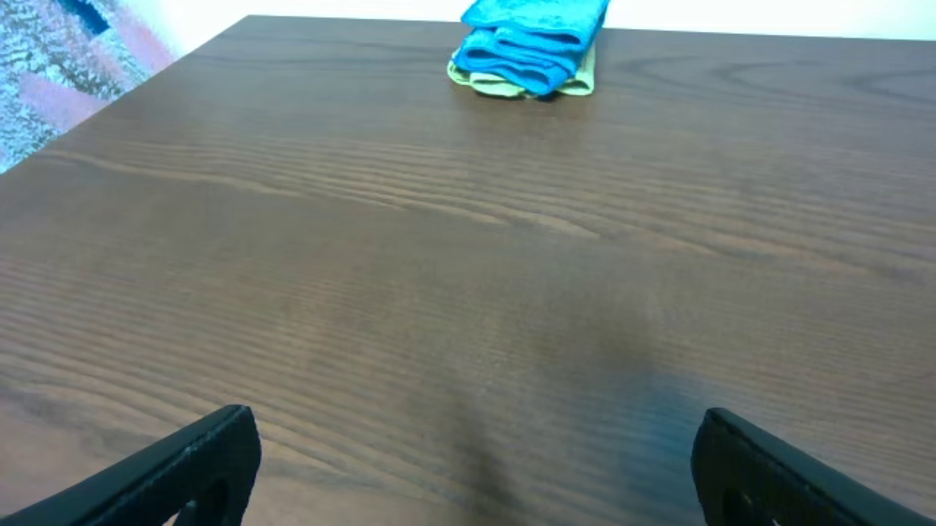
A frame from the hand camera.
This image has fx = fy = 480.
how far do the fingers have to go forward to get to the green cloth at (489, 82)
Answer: 39.5 centimeters
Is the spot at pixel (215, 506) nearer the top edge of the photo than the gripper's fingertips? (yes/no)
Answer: no
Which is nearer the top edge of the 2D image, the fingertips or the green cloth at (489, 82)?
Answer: the green cloth at (489, 82)
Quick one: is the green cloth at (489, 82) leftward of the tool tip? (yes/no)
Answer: no
